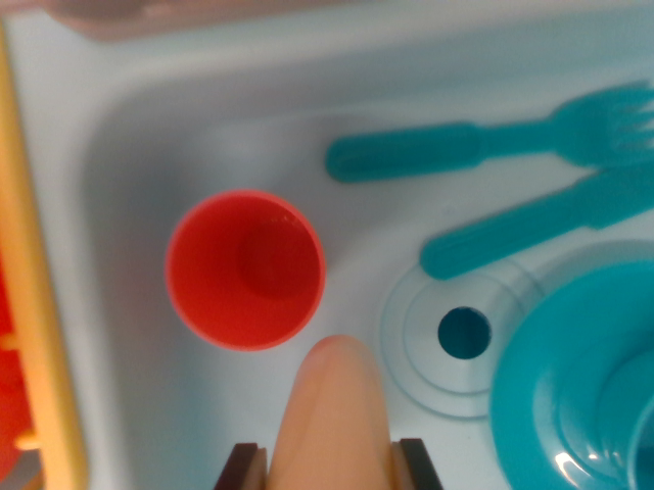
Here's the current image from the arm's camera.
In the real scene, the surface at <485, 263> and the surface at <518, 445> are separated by 0.060 m, point to point.
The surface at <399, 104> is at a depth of 0.202 m.
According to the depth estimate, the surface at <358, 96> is 0.190 m from the camera.
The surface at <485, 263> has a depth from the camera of 0.208 m.
